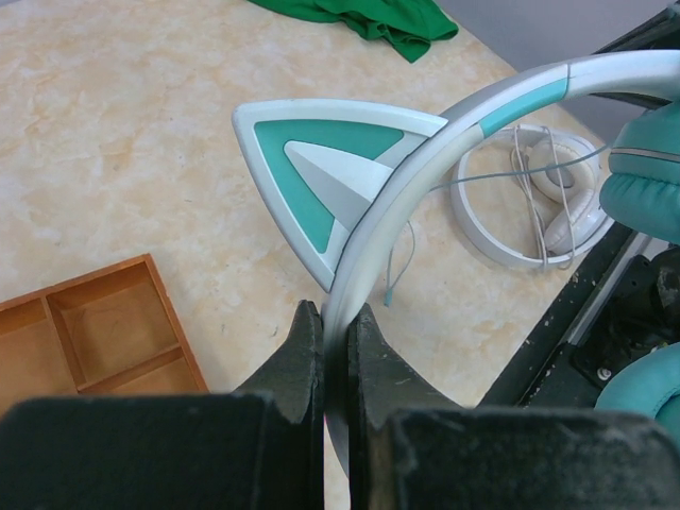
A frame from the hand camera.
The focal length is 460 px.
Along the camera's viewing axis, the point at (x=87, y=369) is 39.4cm out.
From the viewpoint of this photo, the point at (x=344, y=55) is 63.2cm away.
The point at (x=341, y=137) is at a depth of 11.4cm.
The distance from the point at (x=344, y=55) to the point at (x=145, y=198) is 33.9cm.
